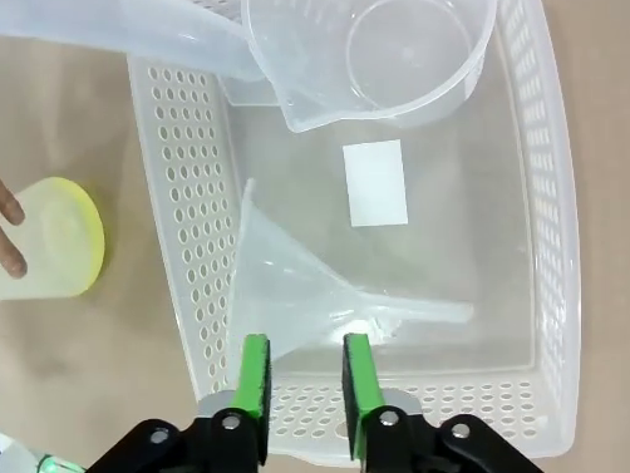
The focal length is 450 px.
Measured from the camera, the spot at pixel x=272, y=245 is 12in away.
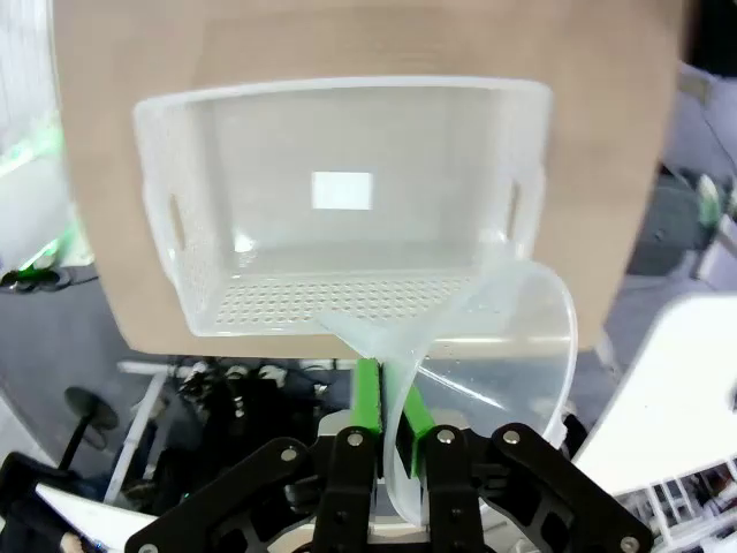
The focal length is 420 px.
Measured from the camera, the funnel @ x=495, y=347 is 7in away.
